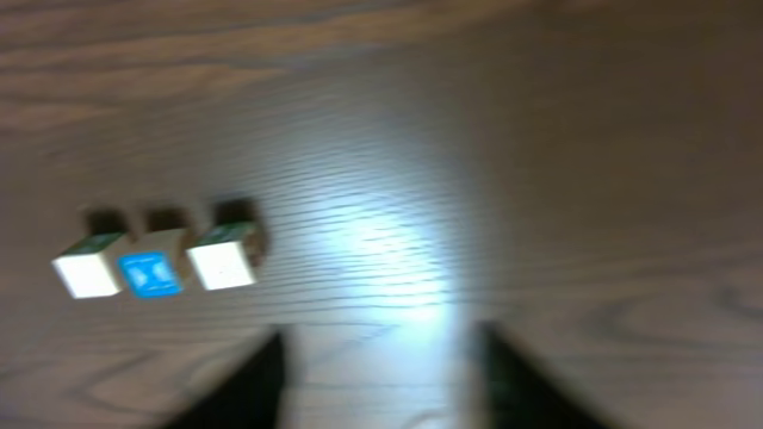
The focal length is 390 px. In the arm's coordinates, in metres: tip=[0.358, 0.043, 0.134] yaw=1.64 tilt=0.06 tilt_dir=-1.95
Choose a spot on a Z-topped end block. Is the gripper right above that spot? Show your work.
Z-topped end block: pixel (86, 263)
Where the gripper would land: (391, 175)
Gap right in the picture ≈ -0.187 m
Gap up in the picture ≈ -0.053 m
Picture right, in the arm's axes = (cos(yaw), sin(yaw)) = (cos(1.64), sin(1.64)) = (-0.069, 0.998)
Picture up, in the arm's axes = (-sin(yaw), cos(yaw)) = (-0.998, -0.069)
Move = gap right * picture right + gap up * picture up = -0.187 * (-0.069, 0.998) + (-0.053) * (-0.998, -0.069) = (0.066, -0.183) m
Goal = tip + move = (0.358, 0.043) + (0.066, -0.183) = (0.424, -0.140) m
Length of the move = sqrt(0.066^2 + (-0.183)^2) = 0.195 m
Lined up (within 0.02 m)? 0.195 >= 0.02, so no
